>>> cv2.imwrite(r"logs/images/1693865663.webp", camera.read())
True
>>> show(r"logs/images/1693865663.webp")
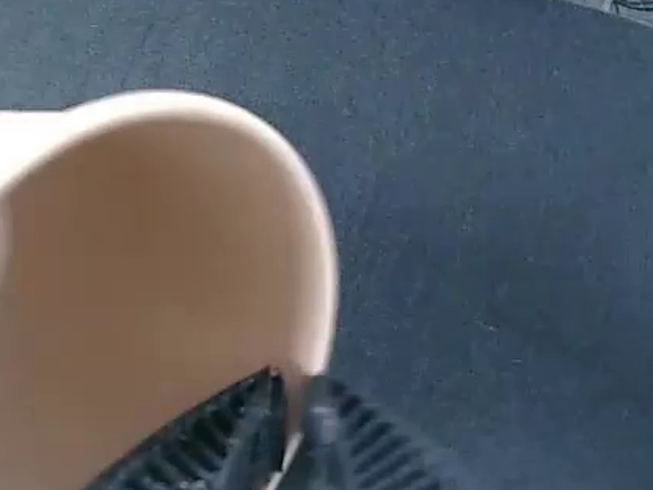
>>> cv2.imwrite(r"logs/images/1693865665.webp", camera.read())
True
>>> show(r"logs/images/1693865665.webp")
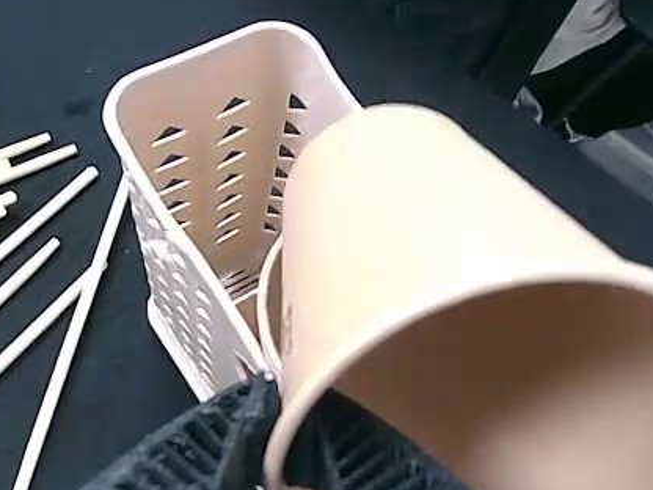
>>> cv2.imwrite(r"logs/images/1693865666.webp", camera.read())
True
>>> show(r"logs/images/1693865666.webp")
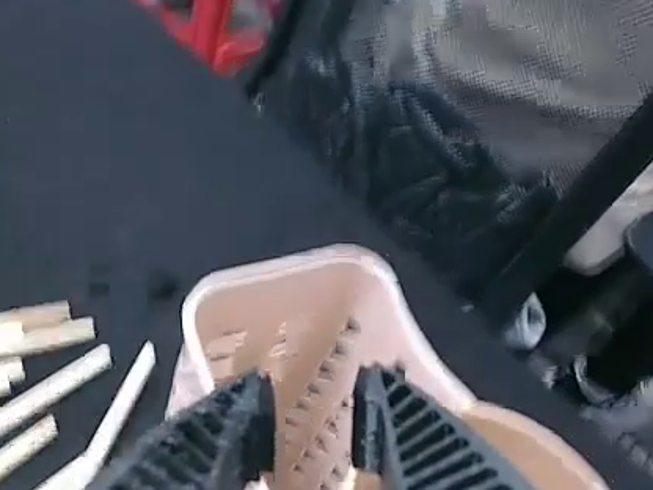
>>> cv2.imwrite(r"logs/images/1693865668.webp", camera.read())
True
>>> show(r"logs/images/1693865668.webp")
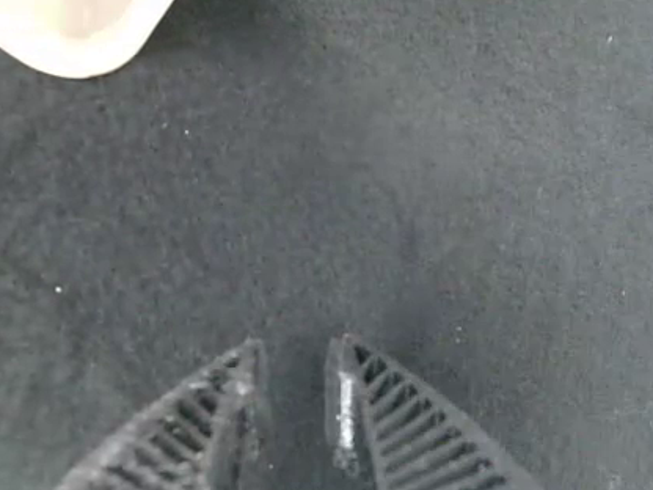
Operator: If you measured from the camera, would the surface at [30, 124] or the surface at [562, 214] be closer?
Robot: The surface at [30, 124].
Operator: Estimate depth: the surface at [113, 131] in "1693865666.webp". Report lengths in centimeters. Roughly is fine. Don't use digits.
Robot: Forty-seven centimetres.
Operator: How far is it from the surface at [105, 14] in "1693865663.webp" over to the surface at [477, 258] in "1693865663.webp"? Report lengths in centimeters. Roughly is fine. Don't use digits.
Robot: Twenty centimetres.
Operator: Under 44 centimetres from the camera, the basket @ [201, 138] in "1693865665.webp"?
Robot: Yes.
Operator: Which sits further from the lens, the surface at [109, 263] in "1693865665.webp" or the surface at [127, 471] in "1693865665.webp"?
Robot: The surface at [109, 263] in "1693865665.webp".
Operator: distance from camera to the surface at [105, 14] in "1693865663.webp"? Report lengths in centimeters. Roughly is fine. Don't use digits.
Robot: Thirty-two centimetres.
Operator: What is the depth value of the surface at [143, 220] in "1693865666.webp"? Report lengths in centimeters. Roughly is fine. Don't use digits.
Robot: Forty-three centimetres.
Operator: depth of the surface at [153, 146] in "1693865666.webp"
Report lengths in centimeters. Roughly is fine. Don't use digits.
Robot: Forty-seven centimetres.
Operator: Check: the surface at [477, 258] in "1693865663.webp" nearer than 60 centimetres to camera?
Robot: Yes.
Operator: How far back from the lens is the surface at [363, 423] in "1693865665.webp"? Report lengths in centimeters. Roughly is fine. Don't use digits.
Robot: Eleven centimetres.
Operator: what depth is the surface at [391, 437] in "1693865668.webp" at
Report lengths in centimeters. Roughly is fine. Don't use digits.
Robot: Eleven centimetres.
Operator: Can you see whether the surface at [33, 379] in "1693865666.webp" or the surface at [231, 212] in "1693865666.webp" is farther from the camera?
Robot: The surface at [231, 212] in "1693865666.webp".
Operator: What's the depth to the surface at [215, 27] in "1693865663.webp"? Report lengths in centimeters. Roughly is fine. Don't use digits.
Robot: Thirty-three centimetres.
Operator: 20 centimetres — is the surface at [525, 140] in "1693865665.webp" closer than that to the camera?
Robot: No.
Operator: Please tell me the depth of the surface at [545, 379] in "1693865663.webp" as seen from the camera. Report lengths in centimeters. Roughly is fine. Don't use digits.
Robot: Twenty-nine centimetres.
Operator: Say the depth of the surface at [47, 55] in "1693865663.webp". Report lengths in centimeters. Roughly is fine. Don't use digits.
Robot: Thirty-two centimetres.
